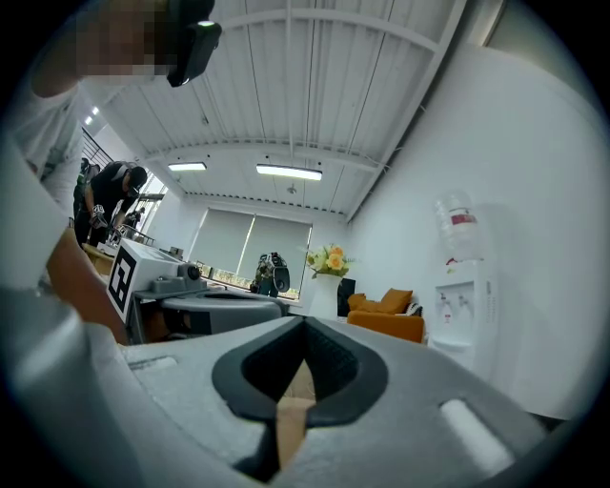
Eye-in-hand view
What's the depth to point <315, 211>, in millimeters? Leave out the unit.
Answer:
4290
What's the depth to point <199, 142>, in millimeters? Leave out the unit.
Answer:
2304
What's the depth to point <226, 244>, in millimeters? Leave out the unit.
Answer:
3972
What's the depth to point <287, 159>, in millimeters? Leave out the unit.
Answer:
2617
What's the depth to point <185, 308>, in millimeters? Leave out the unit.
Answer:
94
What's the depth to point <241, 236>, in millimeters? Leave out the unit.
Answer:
4078
